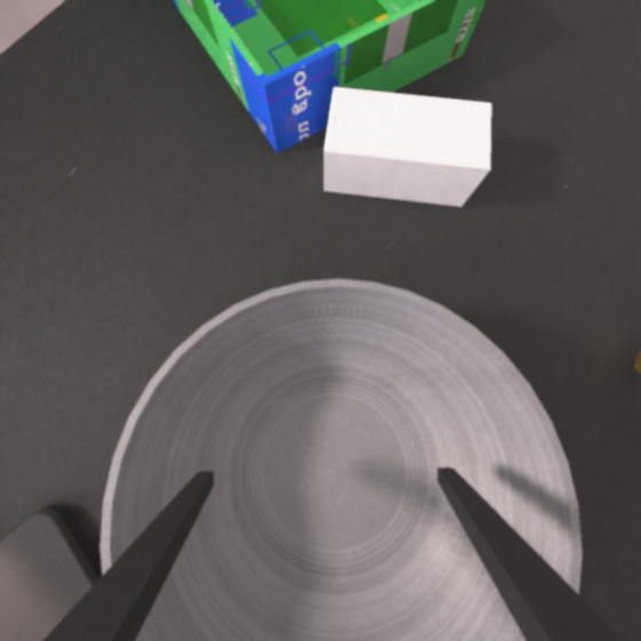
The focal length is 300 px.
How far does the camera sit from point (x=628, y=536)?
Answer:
5.3 inches
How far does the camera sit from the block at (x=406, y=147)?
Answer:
5.5 inches
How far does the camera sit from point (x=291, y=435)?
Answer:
5.5 inches
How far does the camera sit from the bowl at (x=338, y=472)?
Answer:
5.4 inches
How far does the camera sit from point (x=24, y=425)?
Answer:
5.7 inches
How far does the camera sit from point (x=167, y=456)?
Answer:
4.5 inches
